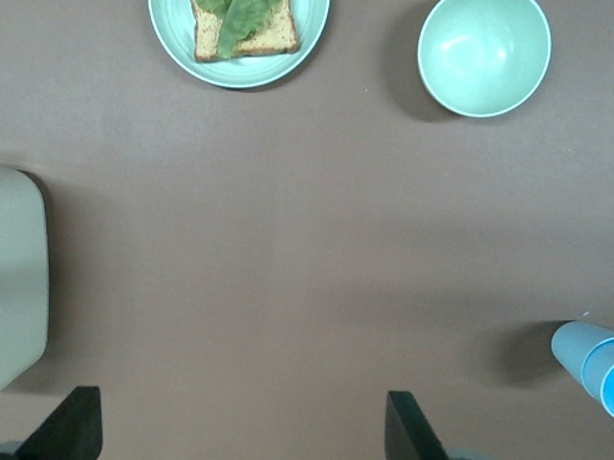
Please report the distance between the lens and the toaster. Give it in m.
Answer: Can't see any toaster.
Can you tell how far point (360,155) is from the camera? Give it in m.
Answer: Approximately 0.572 metres.
What is the depth value of the stacked cups? Give it in m.
Answer: Approximately 0.546 metres.
how far away is point (563,329) from the camera in this shot
Give it in m.
Answer: Approximately 0.595 metres.
